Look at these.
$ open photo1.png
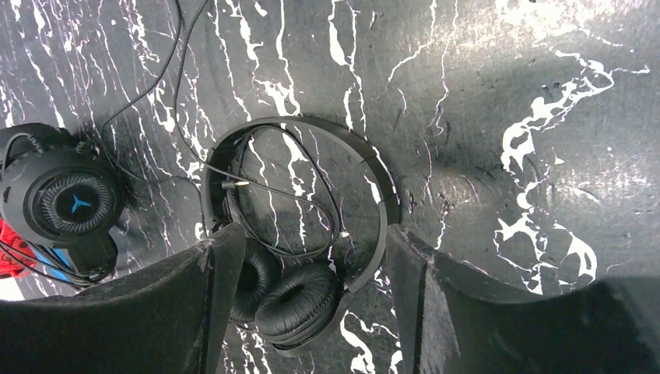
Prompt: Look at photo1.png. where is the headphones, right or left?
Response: left

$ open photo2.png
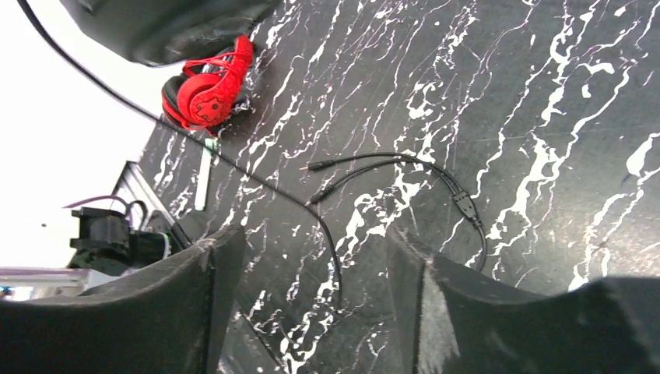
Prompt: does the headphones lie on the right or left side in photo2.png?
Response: left

